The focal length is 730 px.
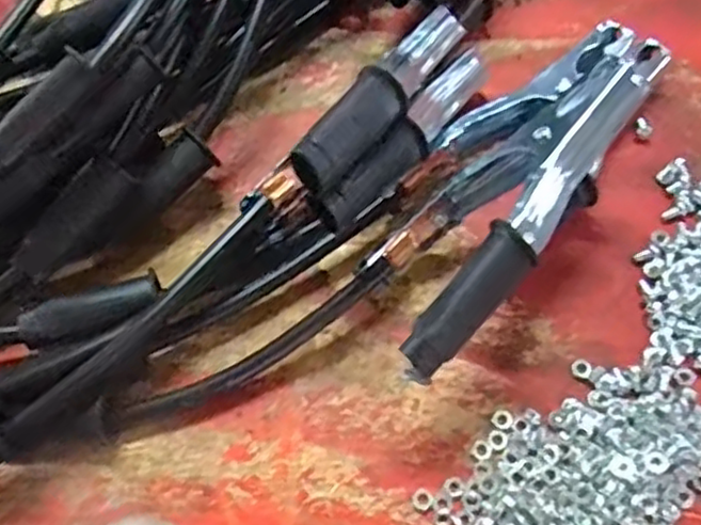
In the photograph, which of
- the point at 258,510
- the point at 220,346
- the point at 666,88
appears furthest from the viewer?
the point at 666,88

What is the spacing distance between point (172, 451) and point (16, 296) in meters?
0.101

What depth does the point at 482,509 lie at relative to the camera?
0.957ft

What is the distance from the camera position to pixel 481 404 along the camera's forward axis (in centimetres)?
31.4

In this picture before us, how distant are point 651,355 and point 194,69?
0.243 m

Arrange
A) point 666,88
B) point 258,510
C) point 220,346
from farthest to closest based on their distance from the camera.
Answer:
point 666,88 → point 220,346 → point 258,510

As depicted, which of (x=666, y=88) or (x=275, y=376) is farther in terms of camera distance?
(x=666, y=88)

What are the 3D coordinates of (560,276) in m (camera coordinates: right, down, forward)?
(0.097, 0.007, 0.338)

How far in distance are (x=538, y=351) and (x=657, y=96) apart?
0.157m

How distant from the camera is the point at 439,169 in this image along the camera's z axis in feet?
1.120

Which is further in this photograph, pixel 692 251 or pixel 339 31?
pixel 339 31

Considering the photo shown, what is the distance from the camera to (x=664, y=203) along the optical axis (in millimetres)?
352

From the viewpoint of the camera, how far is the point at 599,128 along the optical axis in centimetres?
28.7

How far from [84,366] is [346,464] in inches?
4.47

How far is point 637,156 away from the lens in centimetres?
36.4

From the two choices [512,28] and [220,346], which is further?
[512,28]

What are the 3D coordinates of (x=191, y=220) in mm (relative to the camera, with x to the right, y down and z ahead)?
(-77, -20, 353)

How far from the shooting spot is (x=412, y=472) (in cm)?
30.2

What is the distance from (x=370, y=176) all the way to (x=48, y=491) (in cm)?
18.6

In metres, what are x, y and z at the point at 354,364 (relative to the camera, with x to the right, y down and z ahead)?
(0.002, 0.045, 0.322)

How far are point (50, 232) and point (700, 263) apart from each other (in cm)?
29.0

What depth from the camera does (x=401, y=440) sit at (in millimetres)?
308

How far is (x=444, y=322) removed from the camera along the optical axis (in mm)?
265
